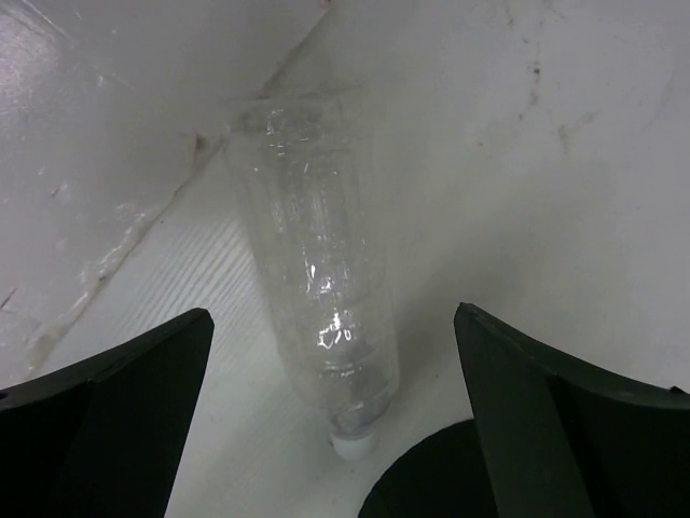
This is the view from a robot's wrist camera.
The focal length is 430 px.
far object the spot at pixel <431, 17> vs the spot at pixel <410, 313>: the spot at pixel <410, 313>
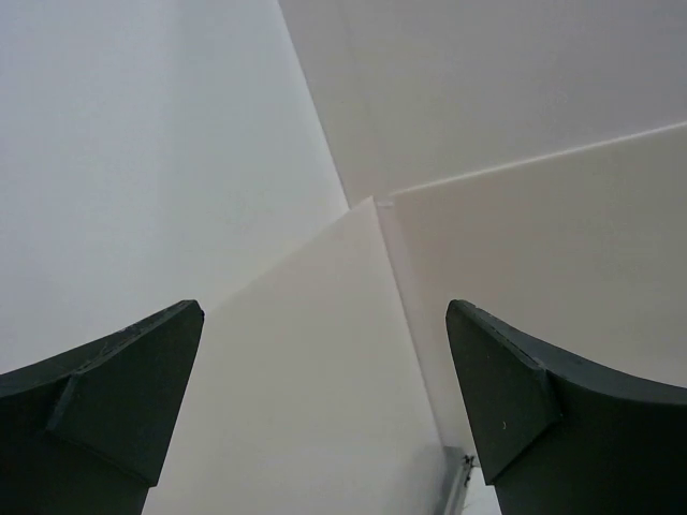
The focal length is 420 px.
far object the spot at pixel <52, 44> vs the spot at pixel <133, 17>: the spot at pixel <133, 17>
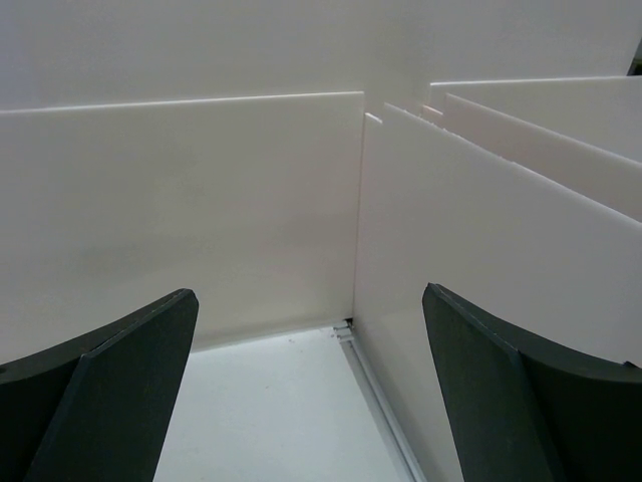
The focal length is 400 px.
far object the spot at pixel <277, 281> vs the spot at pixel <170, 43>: the spot at pixel <277, 281>
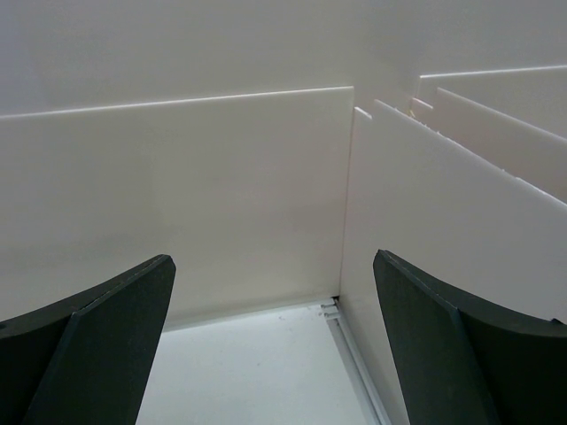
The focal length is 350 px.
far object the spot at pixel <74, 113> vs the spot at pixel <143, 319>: the spot at pixel <74, 113>
